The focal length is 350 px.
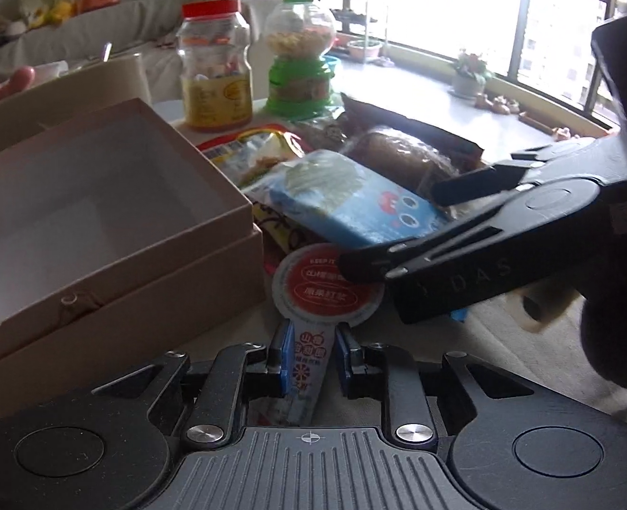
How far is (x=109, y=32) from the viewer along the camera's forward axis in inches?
54.01

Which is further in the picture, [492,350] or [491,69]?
[491,69]

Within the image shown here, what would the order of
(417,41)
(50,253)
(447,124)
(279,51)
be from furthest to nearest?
(417,41)
(447,124)
(279,51)
(50,253)

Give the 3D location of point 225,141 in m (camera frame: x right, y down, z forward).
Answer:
(-0.067, -0.086, 0.254)

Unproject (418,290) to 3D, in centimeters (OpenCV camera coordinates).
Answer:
(3.6, 1.3, 11.9)

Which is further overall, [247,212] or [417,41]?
[417,41]

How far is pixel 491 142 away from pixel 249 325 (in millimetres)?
1979

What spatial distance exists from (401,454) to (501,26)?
3.038 meters

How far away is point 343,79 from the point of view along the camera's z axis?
2457 mm

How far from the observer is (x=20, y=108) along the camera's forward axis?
8.34 inches

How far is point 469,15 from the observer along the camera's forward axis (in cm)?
216.3

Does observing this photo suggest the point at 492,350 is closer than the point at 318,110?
Yes

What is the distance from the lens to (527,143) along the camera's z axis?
178.8cm

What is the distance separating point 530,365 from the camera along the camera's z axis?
163mm

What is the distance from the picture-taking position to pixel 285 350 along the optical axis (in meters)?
0.106

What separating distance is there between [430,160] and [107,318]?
23.5cm

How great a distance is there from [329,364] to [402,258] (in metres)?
0.059

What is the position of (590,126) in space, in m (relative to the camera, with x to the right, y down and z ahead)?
(1.924, -0.865, 1.762)

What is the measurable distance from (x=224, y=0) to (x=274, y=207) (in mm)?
262

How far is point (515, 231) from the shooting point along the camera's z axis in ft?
0.337

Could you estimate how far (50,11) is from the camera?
111.8cm

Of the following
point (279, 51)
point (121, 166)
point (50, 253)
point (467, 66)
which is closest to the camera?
point (50, 253)

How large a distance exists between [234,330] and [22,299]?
0.497ft
